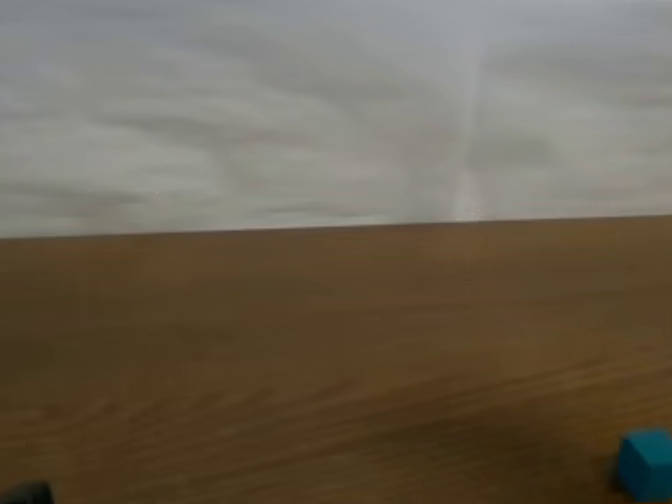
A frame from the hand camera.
What is the distance between the camera and the surface at x=215, y=165?
[1] 5.6 inches [2] 24.4 inches [3] 11.7 inches

[2] 24.4 inches

Camera-wise, the surface at x=77, y=79 or the surface at x=45, y=315, which is closer?
[1] the surface at x=45, y=315 [2] the surface at x=77, y=79

[1] the surface at x=45, y=315

the depth at the surface at x=213, y=159?
[1] 10.4 inches [2] 24.3 inches [3] 15.9 inches [4] 37.1 inches

[2] 24.3 inches

How much distance separates the camera from the surface at x=122, y=309?
[1] 19.7 inches [2] 4.1 inches [3] 11.7 inches [4] 7.0 inches

[1] 19.7 inches

Depth to the surface at x=0, y=36, please.
[1] 35.4 inches [2] 21.2 inches

[2] 21.2 inches

camera to the surface at x=251, y=395 distance pls
[1] 16.1 inches [2] 6.2 inches [3] 3.8 inches [4] 10.0 inches

[1] 16.1 inches

Based on this photo, what's the distance between the surface at x=251, y=395 and the surface at x=122, y=309?
[1] 6.0 inches [2] 10.9 inches

[1] 6.0 inches

